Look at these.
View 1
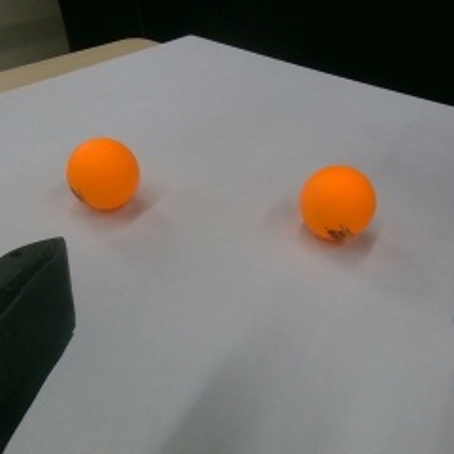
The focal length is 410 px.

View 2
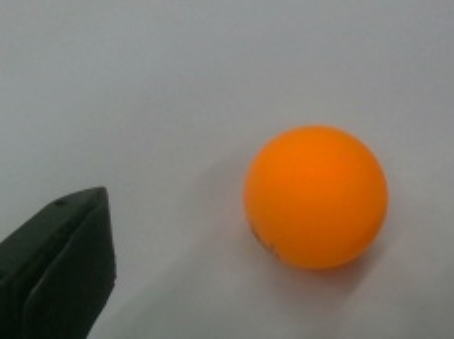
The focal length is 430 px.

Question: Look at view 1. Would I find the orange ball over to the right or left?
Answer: Right

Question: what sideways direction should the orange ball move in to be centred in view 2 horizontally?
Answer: Left

